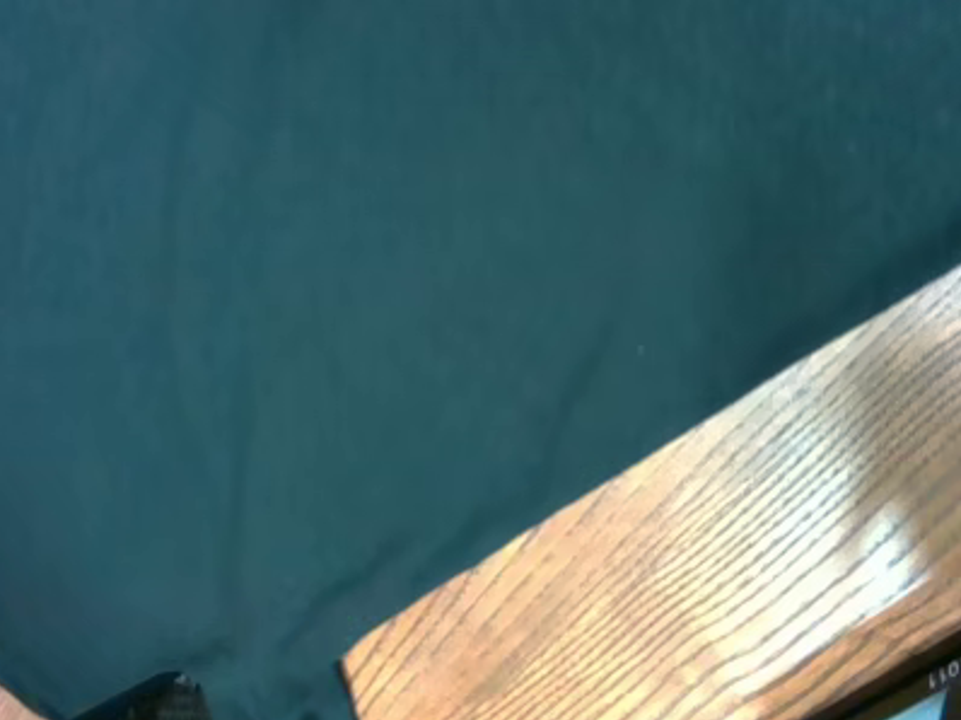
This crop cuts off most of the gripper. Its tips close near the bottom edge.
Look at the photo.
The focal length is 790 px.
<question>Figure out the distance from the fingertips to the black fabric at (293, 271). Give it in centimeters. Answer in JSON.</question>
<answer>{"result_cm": 23.1}</answer>
